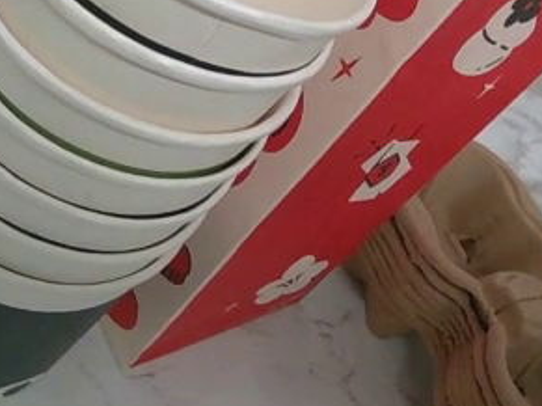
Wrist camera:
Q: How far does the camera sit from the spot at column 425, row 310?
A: Estimated at 35.8 centimeters.
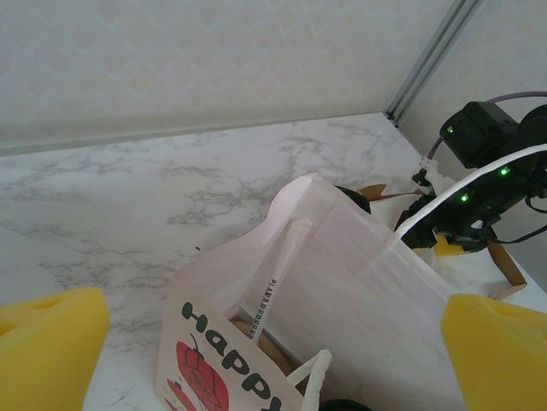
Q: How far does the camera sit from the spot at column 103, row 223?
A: Estimated at 43.7 centimeters.
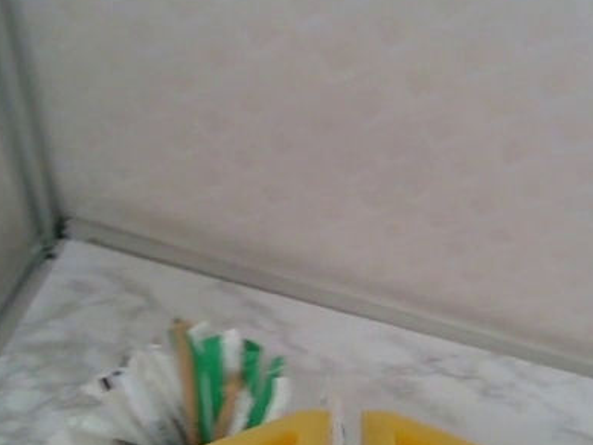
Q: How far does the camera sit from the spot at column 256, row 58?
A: Estimated at 48.2 centimeters.
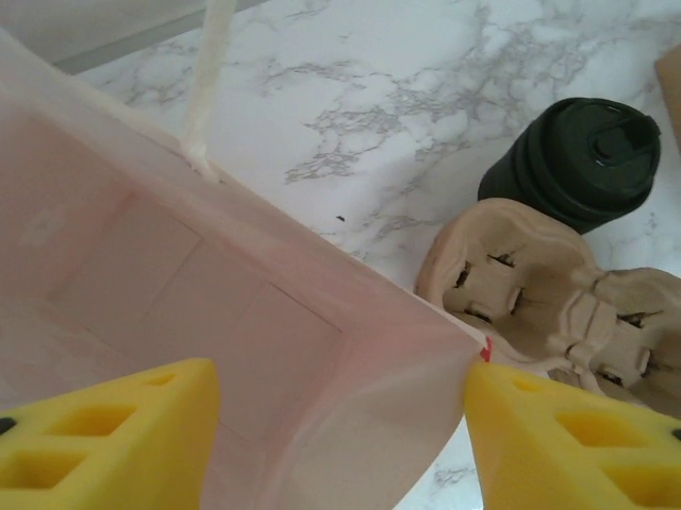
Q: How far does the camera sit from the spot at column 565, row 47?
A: Estimated at 40.6 centimeters.
